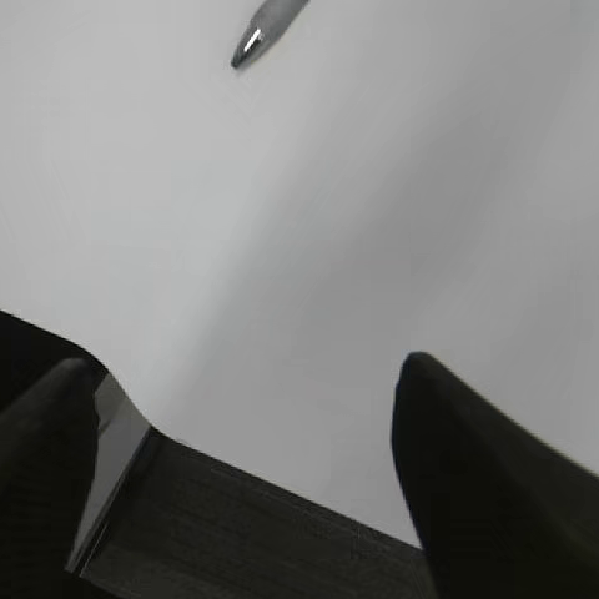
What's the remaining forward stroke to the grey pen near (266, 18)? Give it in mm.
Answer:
Roughly 135mm.
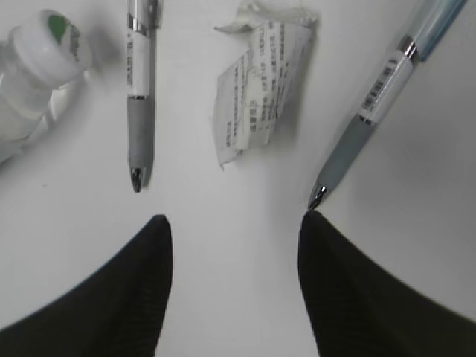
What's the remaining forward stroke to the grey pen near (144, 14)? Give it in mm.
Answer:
Roughly 97mm.
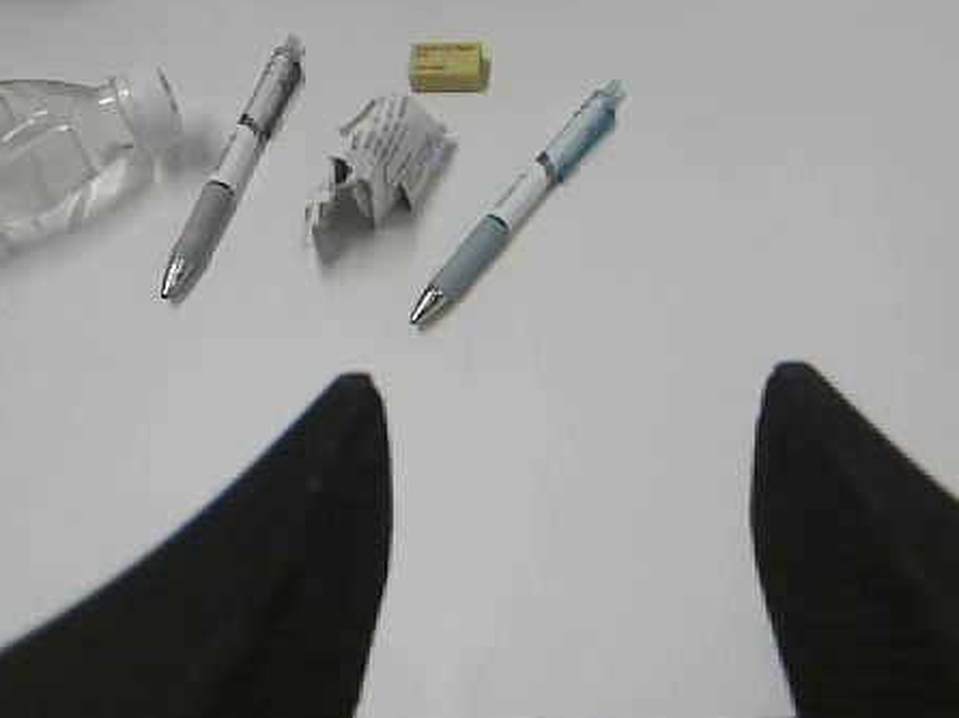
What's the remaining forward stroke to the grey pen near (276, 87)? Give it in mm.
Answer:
Roughly 355mm.
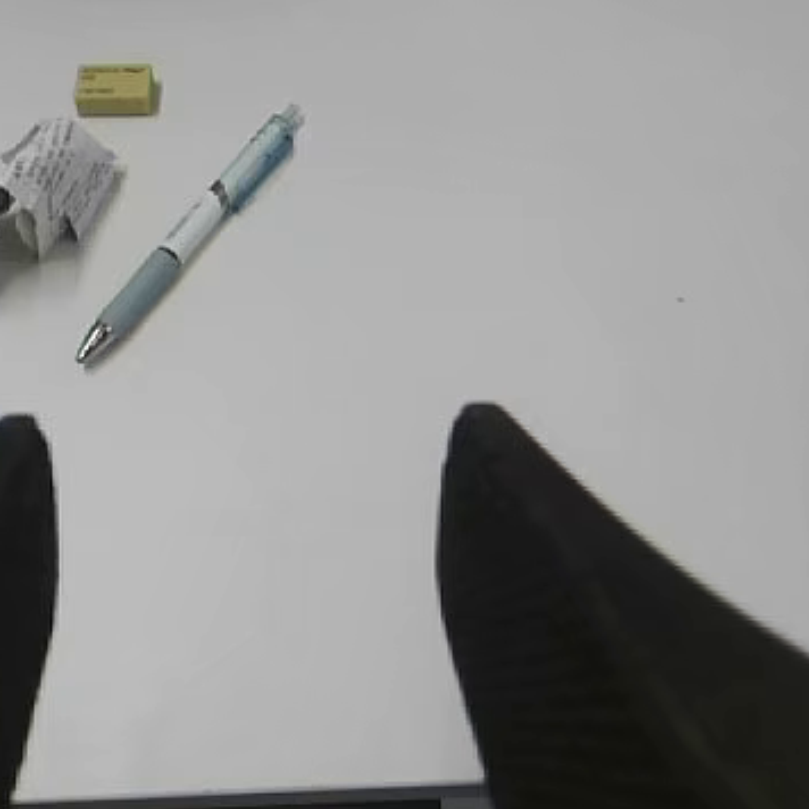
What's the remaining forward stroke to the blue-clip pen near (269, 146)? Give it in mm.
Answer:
Roughly 326mm.
